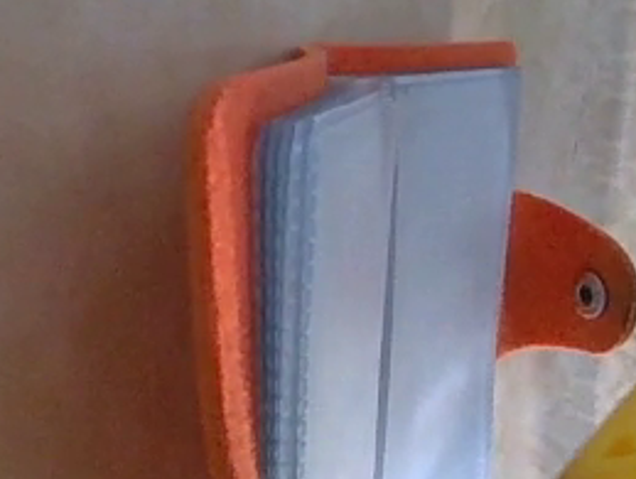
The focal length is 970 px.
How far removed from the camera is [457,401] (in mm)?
184

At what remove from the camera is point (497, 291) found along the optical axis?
7.76 inches

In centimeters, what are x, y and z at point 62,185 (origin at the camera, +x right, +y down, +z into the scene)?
(-2.8, -0.6, 10.4)

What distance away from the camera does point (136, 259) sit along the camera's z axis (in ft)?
0.385

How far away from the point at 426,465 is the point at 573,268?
0.190ft

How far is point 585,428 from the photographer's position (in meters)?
0.383

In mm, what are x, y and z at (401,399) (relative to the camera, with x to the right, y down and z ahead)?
(13, 26, 159)

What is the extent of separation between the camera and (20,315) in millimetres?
101

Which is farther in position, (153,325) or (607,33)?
(607,33)

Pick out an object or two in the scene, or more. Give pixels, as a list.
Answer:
- opened orange card holder (335, 352)

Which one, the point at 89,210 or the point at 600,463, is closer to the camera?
the point at 89,210

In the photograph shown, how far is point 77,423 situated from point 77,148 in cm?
3.2

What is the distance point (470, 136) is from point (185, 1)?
0.228 ft

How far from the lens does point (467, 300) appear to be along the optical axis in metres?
0.183

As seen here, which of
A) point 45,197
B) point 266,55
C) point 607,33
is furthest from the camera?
point 607,33

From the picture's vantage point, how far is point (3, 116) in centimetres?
9.6

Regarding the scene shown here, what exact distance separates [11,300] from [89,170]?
0.70 inches

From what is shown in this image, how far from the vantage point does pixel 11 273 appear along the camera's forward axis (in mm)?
99
